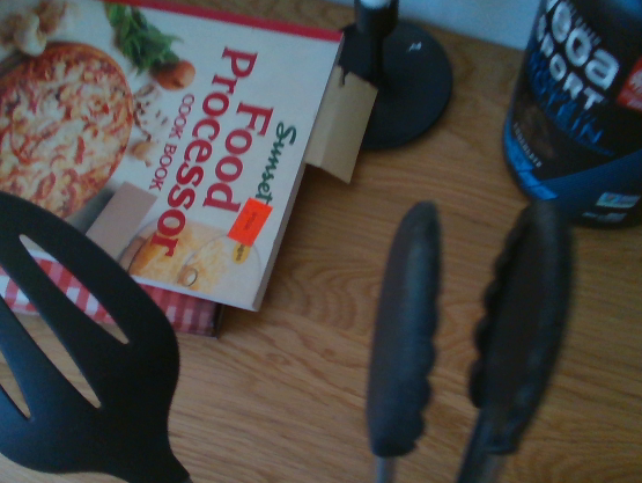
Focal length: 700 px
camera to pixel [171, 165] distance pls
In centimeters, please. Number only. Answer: 47.3
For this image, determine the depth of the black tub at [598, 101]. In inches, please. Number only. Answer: 13.5
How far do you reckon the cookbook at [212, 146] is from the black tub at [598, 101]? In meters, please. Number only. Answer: 0.244
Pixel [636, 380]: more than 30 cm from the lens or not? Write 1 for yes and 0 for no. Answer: 1
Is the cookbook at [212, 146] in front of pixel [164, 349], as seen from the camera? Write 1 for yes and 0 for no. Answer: 0
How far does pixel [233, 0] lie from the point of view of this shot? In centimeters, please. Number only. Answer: 55.0
